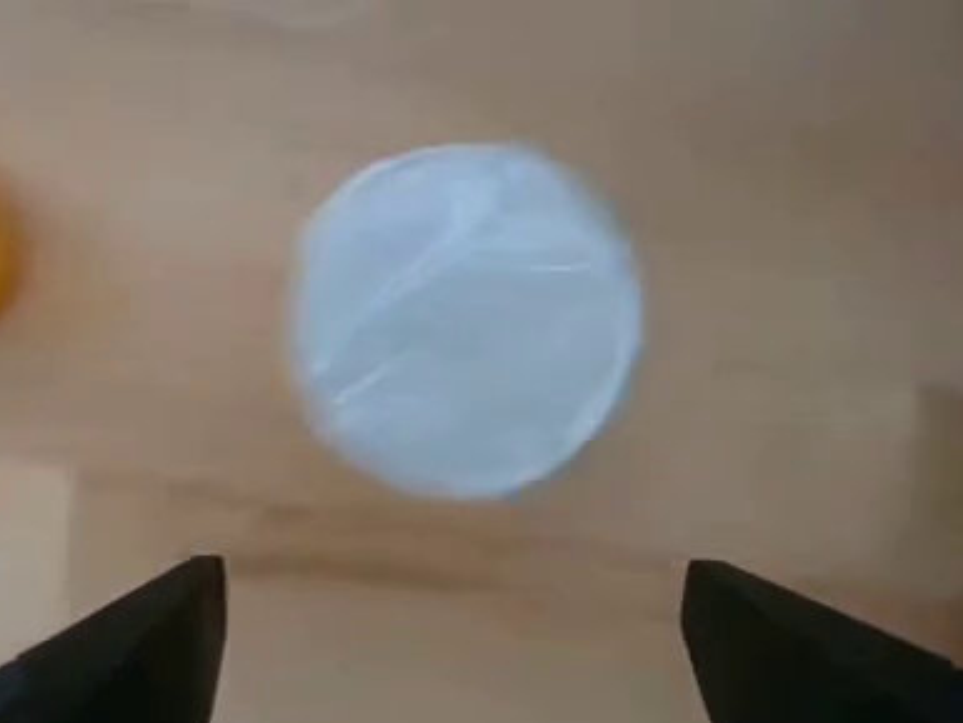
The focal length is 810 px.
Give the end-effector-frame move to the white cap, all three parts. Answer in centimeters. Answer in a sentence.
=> For the jaws to reach the white cap, they need to travel 0.1 cm to the left, 3.6 cm up and 0.4 cm forward.
